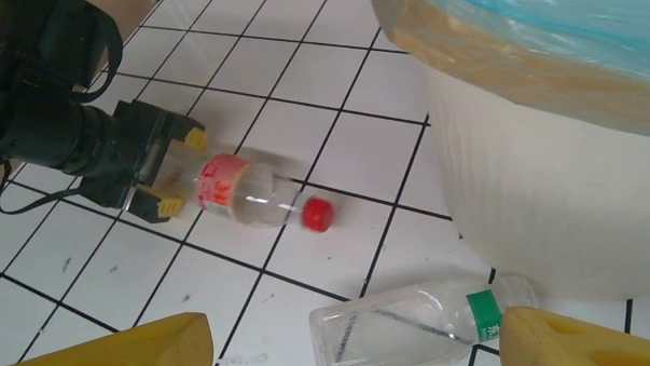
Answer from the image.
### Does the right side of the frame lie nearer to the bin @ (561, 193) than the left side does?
yes

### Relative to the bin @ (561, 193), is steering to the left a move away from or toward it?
away from

